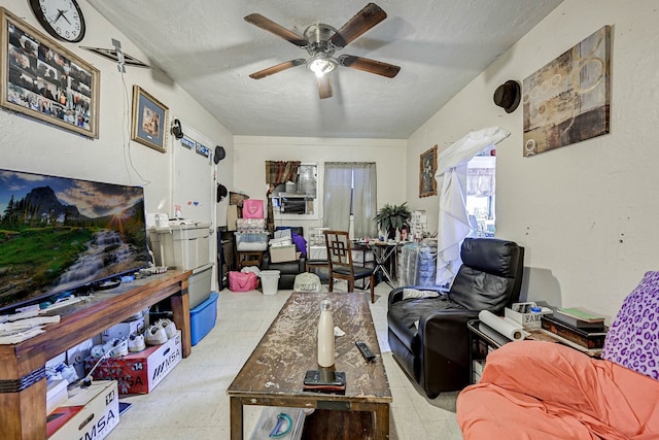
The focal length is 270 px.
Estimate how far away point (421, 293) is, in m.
2.41
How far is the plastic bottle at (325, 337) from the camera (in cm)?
118.2
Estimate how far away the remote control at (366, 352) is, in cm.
131.0
